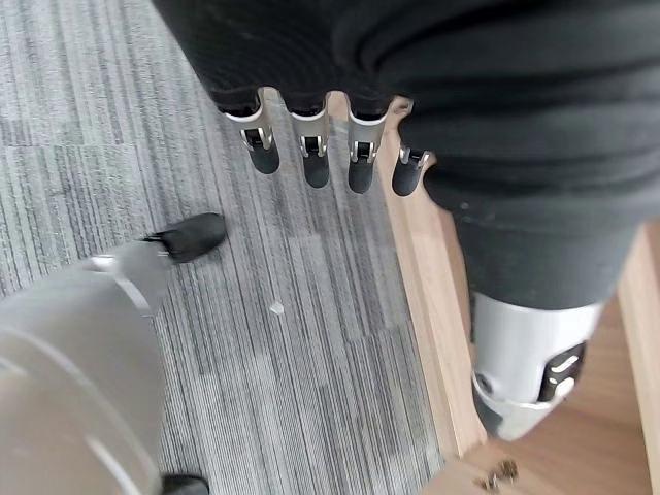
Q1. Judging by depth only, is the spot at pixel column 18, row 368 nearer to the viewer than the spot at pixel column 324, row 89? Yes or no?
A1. No.

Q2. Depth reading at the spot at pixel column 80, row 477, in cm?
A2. About 14.8 cm.

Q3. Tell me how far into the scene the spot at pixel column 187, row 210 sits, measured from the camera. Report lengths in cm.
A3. About 56.8 cm.

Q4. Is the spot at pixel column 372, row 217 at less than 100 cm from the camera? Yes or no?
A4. Yes.

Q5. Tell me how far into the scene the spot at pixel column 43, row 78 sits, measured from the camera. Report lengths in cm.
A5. About 49.4 cm.

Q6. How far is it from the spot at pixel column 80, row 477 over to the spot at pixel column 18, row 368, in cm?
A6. About 5.8 cm.

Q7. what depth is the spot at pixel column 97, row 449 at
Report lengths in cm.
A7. About 15.7 cm.

